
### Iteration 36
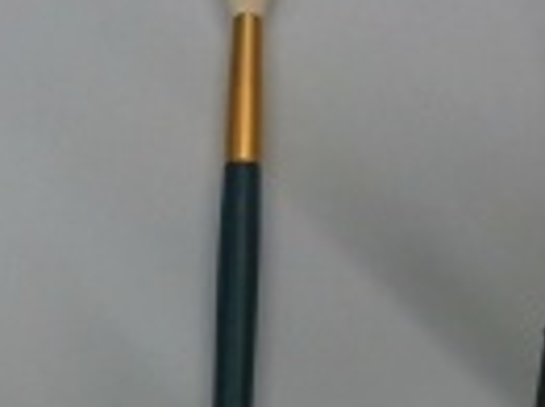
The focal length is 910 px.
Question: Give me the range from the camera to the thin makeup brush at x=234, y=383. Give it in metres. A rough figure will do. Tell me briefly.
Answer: Looks like 0.16 meters.


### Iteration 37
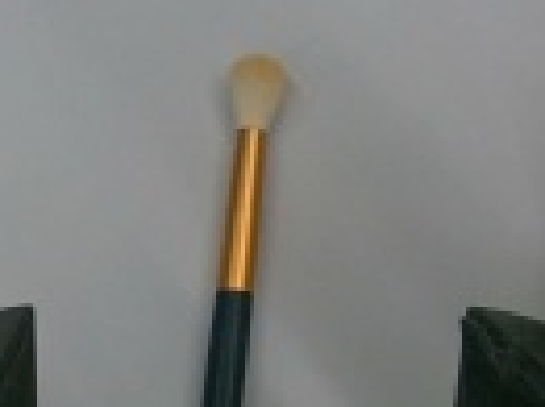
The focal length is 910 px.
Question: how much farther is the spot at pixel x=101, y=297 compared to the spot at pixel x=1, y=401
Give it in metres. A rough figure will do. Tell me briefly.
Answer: Roughly 0.10 meters.

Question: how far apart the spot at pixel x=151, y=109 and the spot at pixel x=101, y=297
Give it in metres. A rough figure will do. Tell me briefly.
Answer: Estimated: 0.04 meters.

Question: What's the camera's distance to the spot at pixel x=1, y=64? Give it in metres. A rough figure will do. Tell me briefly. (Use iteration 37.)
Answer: 0.19 meters from the camera.

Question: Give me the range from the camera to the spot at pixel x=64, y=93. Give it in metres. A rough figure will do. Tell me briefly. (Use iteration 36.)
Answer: Depth: 0.19 meters.

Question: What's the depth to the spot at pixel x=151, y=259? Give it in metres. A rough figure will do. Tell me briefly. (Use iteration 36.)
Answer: 0.17 meters.

